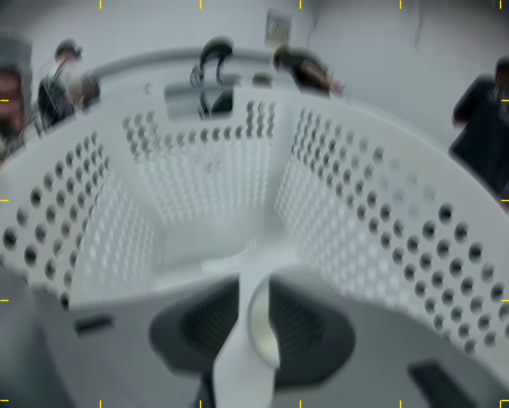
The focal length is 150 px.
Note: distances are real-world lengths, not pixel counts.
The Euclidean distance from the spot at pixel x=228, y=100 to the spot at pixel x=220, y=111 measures 0.17 metres.
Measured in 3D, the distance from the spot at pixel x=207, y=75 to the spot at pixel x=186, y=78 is 0.35 metres.
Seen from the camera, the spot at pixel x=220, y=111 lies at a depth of 1.60 metres.
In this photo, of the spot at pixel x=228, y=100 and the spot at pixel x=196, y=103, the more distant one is the spot at pixel x=196, y=103.
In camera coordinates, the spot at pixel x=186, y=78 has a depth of 1.78 metres.
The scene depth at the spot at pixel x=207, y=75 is 1.89 metres.
